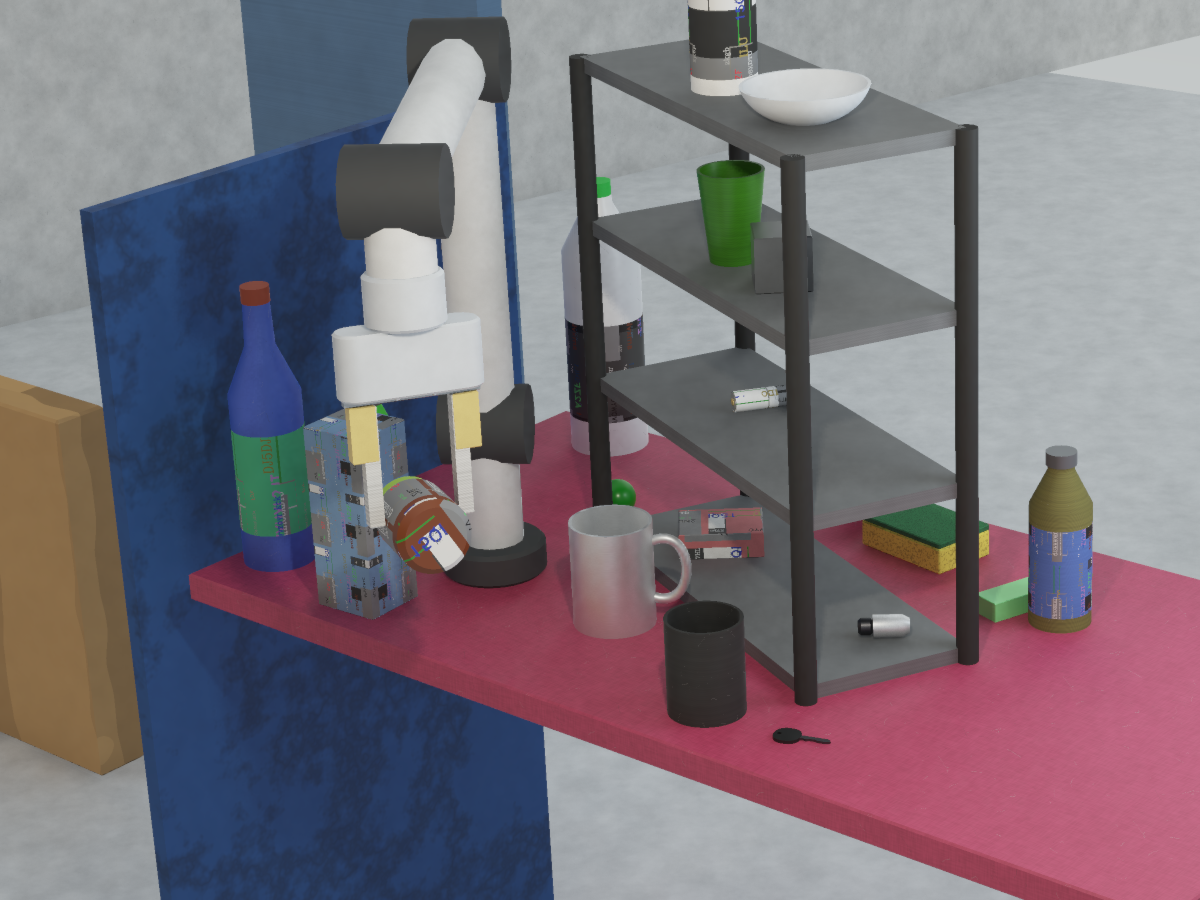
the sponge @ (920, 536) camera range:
294cm
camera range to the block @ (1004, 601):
282cm
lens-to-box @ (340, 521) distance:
288cm
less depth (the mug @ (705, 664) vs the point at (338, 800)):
The mug @ (705, 664)
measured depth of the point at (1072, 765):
254cm
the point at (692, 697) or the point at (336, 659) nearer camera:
The point at (692, 697)
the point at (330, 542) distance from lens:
290cm
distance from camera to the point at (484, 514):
295cm
